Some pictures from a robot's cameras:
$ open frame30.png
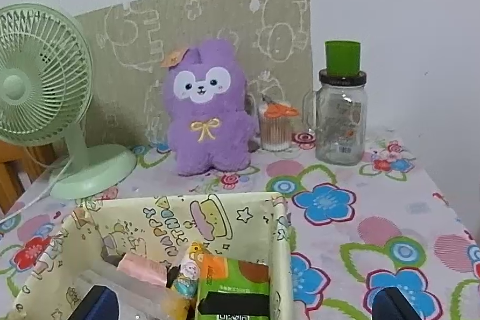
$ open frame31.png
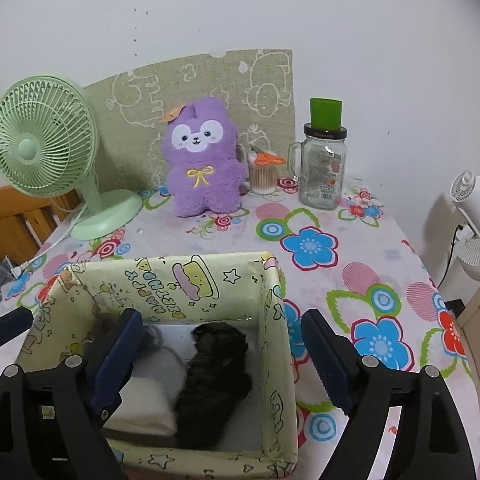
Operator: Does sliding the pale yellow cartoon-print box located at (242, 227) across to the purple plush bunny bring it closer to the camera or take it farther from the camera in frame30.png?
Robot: Farther.
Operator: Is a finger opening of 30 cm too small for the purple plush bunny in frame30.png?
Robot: No.
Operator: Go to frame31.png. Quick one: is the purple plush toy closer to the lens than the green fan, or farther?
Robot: Farther.
